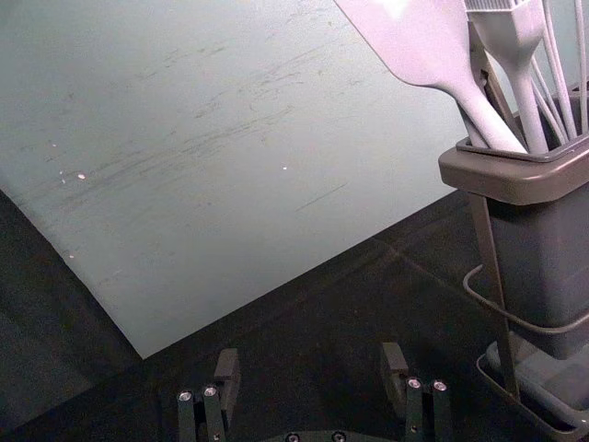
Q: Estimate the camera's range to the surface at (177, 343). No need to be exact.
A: 42 cm.
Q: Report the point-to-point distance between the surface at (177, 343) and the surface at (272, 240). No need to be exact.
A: 35 cm.
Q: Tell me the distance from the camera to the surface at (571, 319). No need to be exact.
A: 18 cm.
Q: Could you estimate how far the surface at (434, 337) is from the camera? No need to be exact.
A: 30 cm.
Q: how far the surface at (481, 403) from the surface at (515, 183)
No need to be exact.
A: 17 cm.
